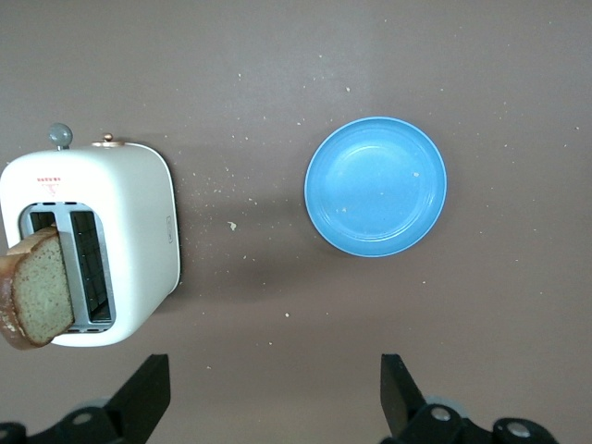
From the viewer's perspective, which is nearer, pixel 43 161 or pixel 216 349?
pixel 43 161

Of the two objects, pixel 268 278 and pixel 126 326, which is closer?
pixel 126 326

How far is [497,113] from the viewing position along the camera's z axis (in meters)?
0.50

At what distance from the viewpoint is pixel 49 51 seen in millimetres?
475

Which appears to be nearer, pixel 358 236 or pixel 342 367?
pixel 358 236

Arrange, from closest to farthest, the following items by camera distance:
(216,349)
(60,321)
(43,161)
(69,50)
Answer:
1. (43,161)
2. (60,321)
3. (69,50)
4. (216,349)

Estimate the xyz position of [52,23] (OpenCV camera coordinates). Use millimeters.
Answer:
(-324, -265, 467)

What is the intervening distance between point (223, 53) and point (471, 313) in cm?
54.2

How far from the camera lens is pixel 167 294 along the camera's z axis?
0.52m

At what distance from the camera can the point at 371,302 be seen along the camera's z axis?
0.57 m

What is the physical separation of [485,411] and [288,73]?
64.8cm

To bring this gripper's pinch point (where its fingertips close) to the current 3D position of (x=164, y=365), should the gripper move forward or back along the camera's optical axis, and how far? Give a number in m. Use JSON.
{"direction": "back", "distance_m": 0.020}

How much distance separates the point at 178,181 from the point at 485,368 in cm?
58.4

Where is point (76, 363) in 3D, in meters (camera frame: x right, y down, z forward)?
(-0.372, 0.230, 0.594)

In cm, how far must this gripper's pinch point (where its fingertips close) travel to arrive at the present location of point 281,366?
46.8

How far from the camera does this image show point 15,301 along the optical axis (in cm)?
31.7

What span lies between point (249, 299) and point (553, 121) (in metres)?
0.52

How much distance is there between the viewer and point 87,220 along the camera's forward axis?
392mm

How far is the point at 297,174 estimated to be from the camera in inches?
20.45

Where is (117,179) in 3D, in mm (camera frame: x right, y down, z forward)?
(-190, -48, 373)

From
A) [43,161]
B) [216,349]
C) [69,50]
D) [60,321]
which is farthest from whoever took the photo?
[216,349]

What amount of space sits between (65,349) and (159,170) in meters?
0.36

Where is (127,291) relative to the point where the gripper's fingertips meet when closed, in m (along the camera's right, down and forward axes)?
(-0.178, 0.010, 0.226)

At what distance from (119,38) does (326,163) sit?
1.059ft

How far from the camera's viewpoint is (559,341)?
23.30 inches

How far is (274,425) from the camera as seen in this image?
0.63 meters

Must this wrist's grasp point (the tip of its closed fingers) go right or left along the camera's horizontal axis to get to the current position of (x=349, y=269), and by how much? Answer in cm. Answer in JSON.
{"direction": "right", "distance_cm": 8.8}
